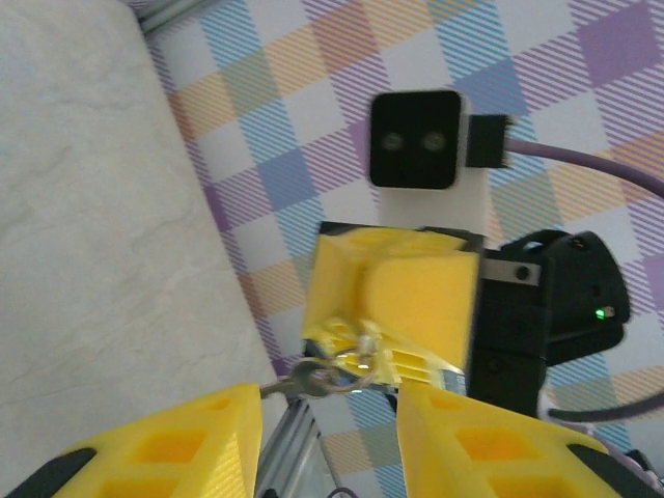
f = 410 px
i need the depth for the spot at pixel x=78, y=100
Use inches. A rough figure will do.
19 in.
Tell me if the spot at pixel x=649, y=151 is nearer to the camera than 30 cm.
No.
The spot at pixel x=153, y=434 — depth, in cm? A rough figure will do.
7 cm.
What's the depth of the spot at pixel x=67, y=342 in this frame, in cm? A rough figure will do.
37 cm.
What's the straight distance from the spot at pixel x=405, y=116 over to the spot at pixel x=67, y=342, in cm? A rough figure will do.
36 cm.
